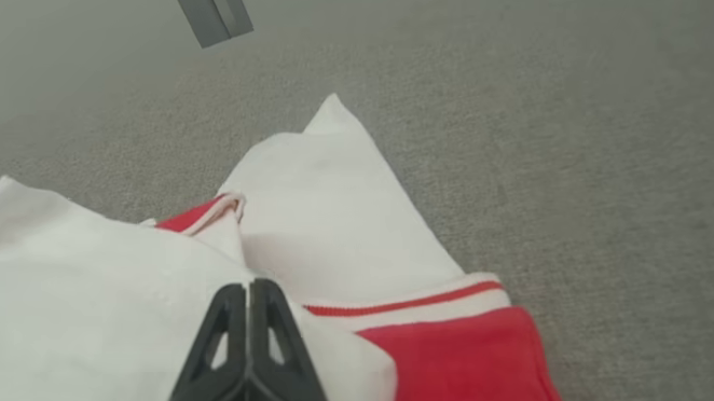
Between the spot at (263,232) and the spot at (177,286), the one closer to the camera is the spot at (177,286).
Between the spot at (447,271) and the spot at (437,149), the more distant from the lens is the spot at (437,149).
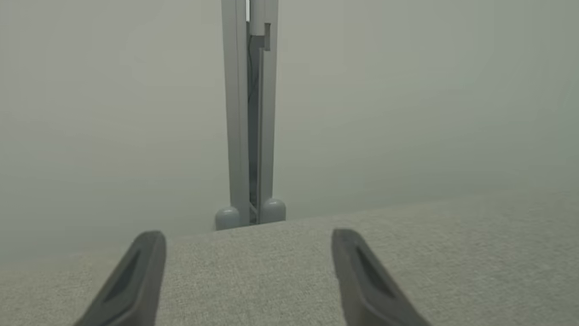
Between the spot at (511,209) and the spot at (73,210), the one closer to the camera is the spot at (511,209).
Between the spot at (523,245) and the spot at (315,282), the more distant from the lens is the spot at (523,245).
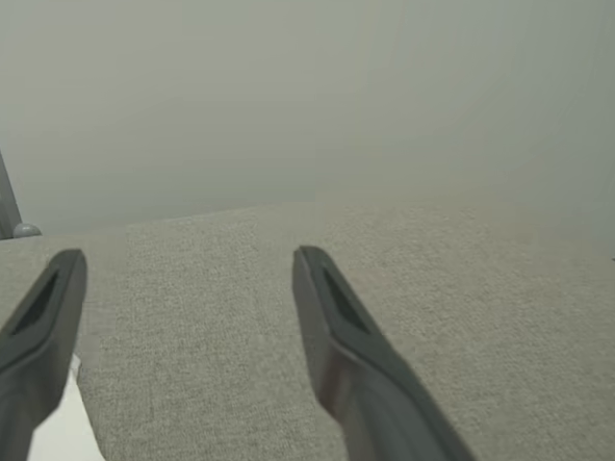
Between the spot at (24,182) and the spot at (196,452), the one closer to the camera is the spot at (196,452).
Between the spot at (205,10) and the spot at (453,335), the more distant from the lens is the spot at (205,10).
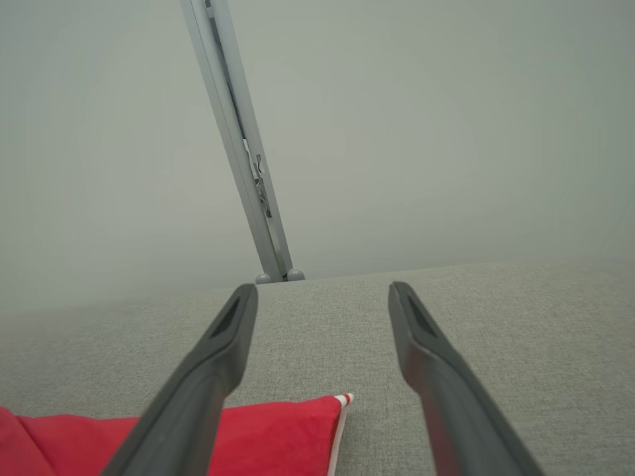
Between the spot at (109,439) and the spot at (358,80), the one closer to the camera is the spot at (109,439).
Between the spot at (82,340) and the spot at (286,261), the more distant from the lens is the spot at (286,261).
